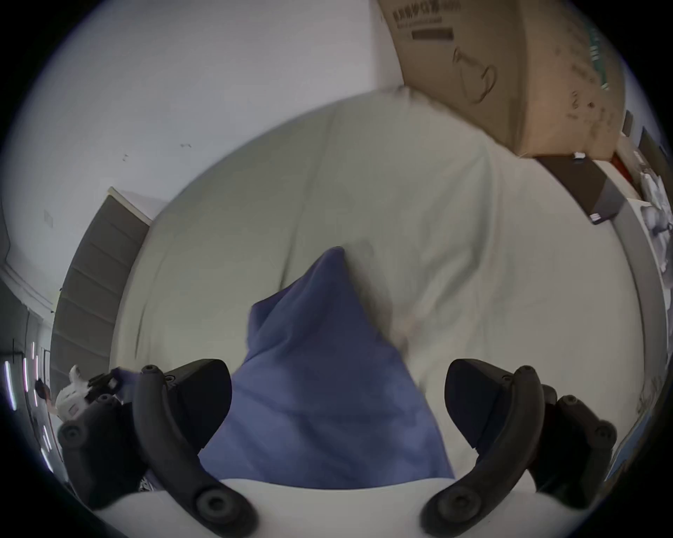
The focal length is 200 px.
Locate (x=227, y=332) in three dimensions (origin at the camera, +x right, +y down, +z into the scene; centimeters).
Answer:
(-15.2, 8.8, 24.4)

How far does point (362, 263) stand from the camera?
0.726ft

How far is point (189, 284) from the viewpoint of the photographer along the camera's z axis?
33.4 cm

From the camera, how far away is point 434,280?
18.4cm

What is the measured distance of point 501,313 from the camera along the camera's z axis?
14.4 centimetres

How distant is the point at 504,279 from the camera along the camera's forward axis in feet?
0.51

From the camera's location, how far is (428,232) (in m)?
0.21

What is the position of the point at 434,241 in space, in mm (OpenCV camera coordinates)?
(109, -31, 203)

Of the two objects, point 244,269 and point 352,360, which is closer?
point 352,360

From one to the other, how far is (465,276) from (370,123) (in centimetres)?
40.4

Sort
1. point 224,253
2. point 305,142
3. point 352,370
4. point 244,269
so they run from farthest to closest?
1. point 305,142
2. point 224,253
3. point 244,269
4. point 352,370

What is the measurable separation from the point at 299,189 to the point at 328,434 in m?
0.35

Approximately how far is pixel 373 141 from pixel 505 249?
0.994 feet

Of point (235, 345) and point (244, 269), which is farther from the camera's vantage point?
point (244, 269)

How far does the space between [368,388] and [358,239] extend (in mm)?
165

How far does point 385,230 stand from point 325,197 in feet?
0.39

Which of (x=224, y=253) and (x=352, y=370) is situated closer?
(x=352, y=370)

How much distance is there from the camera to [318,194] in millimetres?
305

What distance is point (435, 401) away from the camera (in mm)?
135

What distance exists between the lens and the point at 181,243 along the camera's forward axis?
0.44 m

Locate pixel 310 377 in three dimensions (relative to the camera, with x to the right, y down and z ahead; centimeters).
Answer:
(-2.5, 10.5, 17.3)

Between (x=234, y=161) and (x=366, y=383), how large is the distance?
2.478ft

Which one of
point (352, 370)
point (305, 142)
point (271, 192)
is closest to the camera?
point (352, 370)
